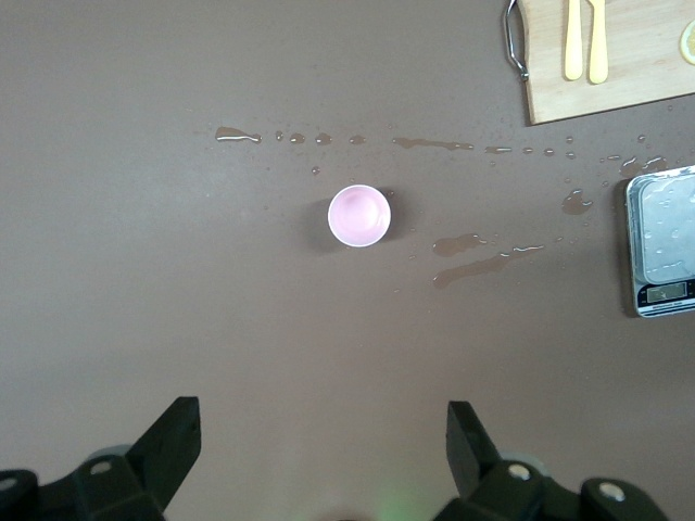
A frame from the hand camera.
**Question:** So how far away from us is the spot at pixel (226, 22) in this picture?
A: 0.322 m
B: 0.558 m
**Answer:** B

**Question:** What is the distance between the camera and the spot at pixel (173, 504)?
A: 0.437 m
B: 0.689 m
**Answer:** B

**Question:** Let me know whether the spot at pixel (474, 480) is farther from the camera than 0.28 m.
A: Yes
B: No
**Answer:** B

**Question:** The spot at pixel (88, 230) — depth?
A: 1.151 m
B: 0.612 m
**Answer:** B

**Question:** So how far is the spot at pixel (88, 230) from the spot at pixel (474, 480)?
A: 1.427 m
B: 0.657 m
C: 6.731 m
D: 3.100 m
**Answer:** B

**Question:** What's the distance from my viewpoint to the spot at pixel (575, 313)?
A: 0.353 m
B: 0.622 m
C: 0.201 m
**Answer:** B

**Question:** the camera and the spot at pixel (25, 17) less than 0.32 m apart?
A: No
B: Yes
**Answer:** A

